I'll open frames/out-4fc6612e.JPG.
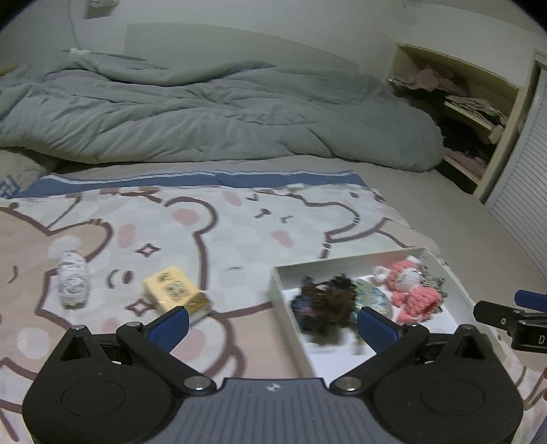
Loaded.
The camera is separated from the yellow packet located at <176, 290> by 11 inches.
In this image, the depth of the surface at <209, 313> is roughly 12 inches.
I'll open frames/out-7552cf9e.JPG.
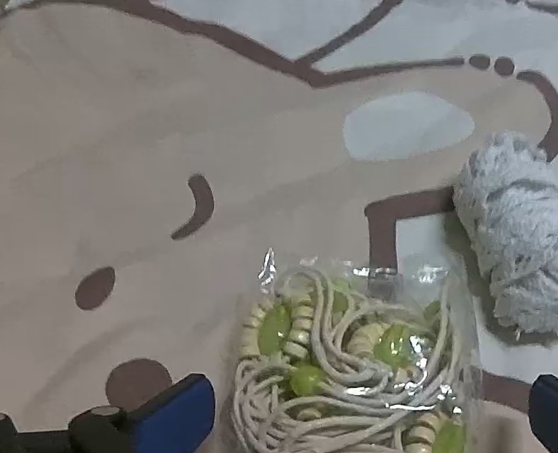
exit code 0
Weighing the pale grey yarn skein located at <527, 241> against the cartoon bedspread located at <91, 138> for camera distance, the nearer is the pale grey yarn skein.
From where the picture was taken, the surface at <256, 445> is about 5 inches away.
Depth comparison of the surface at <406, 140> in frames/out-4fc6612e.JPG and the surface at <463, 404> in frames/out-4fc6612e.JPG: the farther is the surface at <406, 140> in frames/out-4fc6612e.JPG.
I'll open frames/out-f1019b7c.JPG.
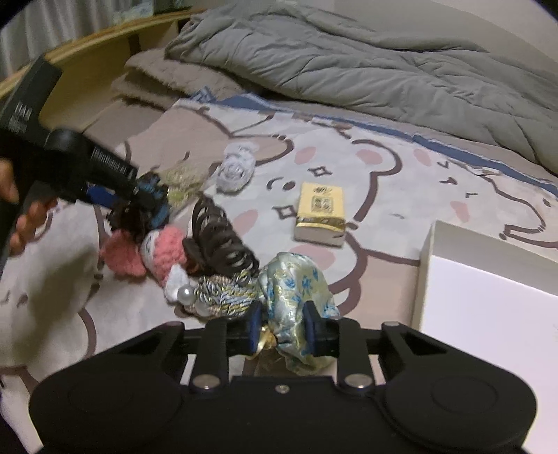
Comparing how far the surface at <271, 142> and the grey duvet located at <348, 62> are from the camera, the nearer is the surface at <271, 142>.
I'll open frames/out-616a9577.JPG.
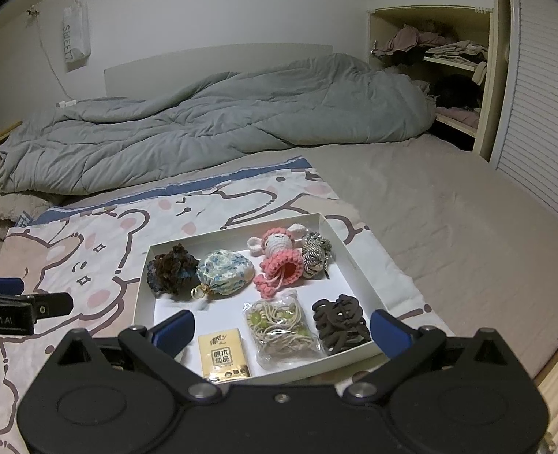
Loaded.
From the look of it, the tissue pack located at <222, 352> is 12 inches from the camera.
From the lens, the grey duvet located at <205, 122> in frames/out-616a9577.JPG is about 34 inches away.
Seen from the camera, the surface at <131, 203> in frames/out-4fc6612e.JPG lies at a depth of 16 inches.
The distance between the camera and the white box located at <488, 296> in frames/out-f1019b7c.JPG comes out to 9 inches.
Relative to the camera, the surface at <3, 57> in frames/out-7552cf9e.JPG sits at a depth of 11 inches.
